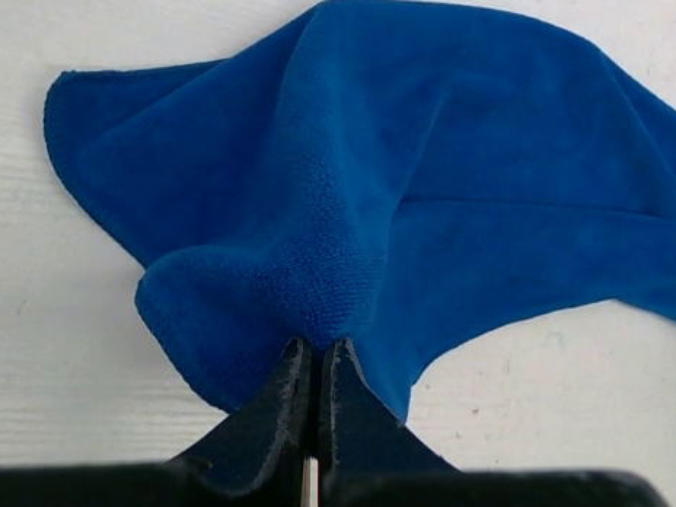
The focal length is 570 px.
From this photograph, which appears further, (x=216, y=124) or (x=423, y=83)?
(x=423, y=83)

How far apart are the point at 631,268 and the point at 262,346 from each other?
0.792ft

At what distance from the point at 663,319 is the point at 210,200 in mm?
290

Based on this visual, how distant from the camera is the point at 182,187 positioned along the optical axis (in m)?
0.241

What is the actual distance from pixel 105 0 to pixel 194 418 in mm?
179

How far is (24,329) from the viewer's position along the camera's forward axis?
0.224m

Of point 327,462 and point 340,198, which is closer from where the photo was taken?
point 327,462

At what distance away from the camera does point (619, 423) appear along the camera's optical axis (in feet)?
1.107

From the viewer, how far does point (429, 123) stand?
0.916ft

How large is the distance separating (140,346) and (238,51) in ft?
0.444

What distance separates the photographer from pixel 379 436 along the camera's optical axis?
0.272 ft

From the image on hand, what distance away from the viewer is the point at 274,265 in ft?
0.552

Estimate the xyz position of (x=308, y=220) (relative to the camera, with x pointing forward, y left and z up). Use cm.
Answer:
(18.1, 0.9, 1.0)

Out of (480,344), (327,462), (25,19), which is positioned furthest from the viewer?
(480,344)

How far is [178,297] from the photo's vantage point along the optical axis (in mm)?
179

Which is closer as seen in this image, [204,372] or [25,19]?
[204,372]

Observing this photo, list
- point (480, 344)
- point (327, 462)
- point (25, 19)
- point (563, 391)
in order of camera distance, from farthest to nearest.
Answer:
point (563, 391)
point (480, 344)
point (25, 19)
point (327, 462)

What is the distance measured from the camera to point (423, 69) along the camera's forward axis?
0.280 meters

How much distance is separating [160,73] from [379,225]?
0.112 meters

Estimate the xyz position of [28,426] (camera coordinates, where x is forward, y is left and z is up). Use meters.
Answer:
(0.224, 0.121, -0.067)

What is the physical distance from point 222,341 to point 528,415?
0.209m

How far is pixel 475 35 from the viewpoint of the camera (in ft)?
0.936

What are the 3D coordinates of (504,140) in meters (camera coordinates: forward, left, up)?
(0.299, -0.089, 0.060)
